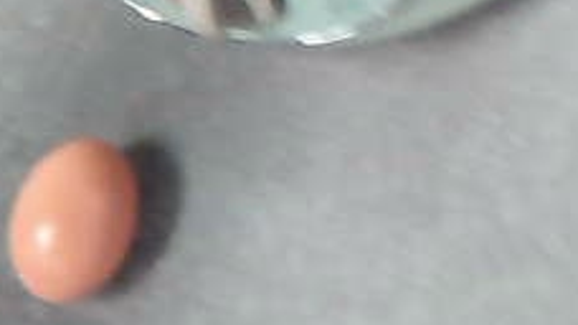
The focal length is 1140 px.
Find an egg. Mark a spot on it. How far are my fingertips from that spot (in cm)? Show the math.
Where the fingertips would meet: pixel (366, 227), depth ≈ 13.4 cm
Egg: pixel (74, 219), depth ≈ 40.1 cm
Ahead = object depth - fingertip depth = 40.1 - 13.4 = 26.7 cm
Right of the fingertips ≈ -10.2 cm
Down from the fingertips ≈ 4.9 cm
Total distance = √(ahead² + right² + down²) = √(26.7² + (-10.2)² + 4.9²) = 29.0 cm
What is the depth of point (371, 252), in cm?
39.7
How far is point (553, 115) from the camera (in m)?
0.40
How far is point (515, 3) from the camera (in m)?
0.42
